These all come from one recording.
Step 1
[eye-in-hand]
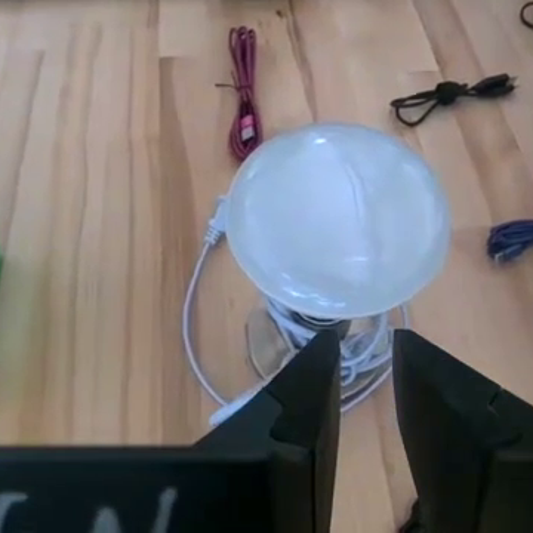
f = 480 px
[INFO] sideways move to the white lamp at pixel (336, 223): Left by 6 mm
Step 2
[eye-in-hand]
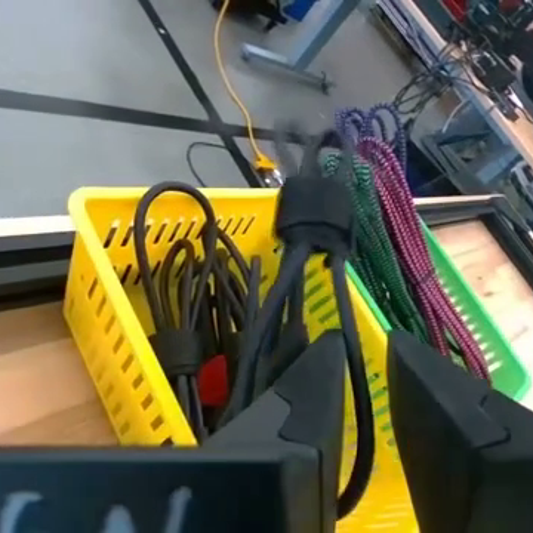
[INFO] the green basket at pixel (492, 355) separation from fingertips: 213 mm
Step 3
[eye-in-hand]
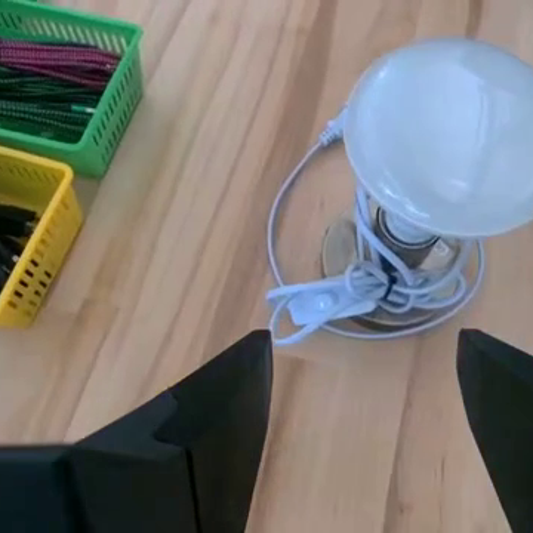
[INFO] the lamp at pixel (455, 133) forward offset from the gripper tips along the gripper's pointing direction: 100 mm
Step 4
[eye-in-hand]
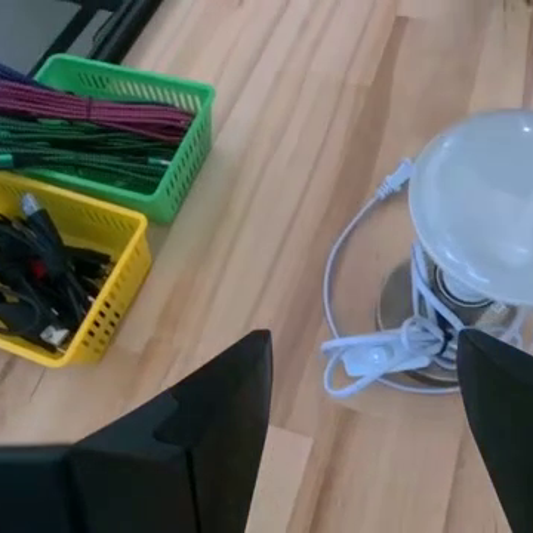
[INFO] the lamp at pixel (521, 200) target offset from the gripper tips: Right by 69 mm, up by 16 mm and forward by 96 mm
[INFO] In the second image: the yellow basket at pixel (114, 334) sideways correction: Left by 73 mm
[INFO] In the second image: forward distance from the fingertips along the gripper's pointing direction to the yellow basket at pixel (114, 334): 31 mm
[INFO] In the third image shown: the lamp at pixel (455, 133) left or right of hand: Right
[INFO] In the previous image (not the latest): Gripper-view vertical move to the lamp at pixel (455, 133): Up
